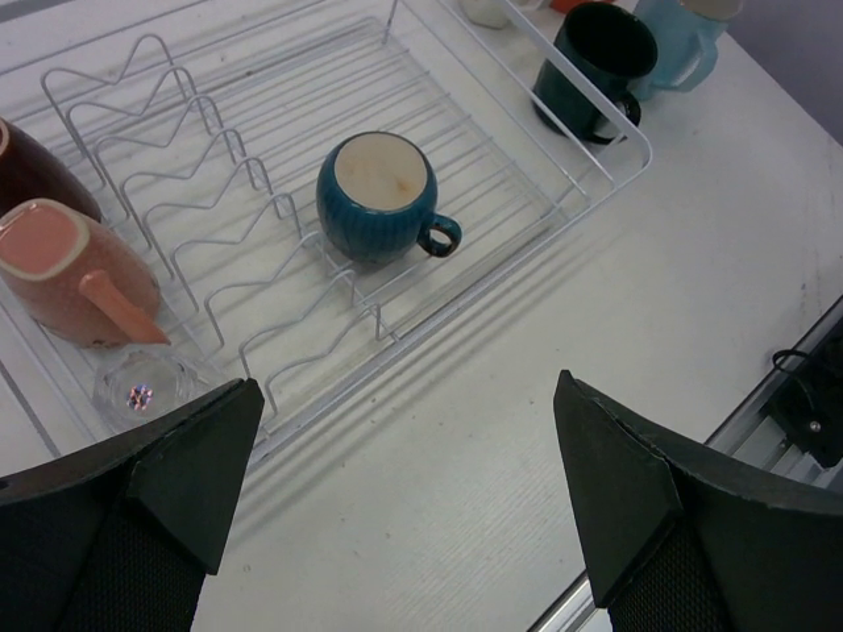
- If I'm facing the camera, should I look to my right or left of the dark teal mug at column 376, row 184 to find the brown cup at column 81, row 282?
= right
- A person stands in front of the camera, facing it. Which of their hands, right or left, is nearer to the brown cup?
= right
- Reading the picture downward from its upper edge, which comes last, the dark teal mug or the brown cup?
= the brown cup
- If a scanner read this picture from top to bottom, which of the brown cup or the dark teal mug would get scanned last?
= the brown cup
